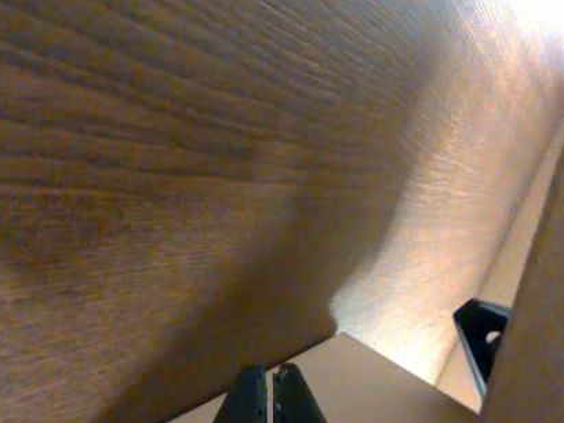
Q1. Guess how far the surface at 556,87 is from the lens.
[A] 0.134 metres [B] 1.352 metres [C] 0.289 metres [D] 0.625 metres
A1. D

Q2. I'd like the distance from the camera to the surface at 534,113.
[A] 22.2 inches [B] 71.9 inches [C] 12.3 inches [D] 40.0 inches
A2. A

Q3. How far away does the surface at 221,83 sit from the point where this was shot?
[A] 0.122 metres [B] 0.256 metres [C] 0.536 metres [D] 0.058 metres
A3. A

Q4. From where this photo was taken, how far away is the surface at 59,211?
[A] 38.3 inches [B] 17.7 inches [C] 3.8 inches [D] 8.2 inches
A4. C

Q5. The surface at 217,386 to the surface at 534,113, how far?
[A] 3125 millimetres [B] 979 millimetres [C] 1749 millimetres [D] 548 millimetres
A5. D

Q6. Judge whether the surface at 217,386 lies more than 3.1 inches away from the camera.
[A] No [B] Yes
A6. B

